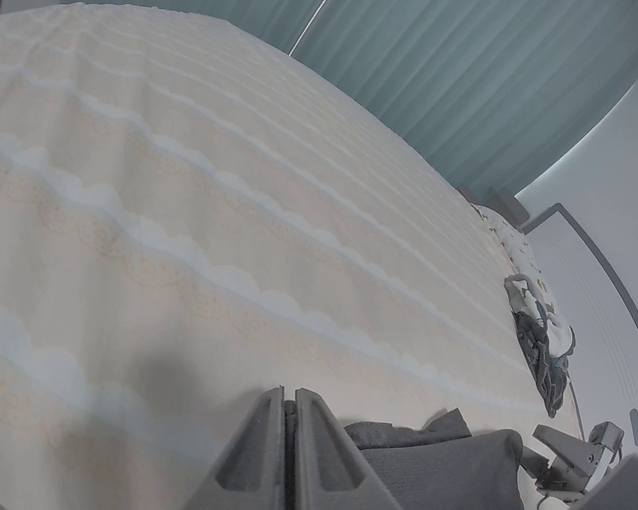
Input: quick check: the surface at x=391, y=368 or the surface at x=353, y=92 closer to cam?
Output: The surface at x=391, y=368.
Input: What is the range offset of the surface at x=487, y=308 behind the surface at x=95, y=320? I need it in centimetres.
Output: About 33.5cm.
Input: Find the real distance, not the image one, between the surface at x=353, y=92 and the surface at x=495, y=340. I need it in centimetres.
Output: About 134.6cm.
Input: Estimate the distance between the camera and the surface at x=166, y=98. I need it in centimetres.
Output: About 18.3cm.
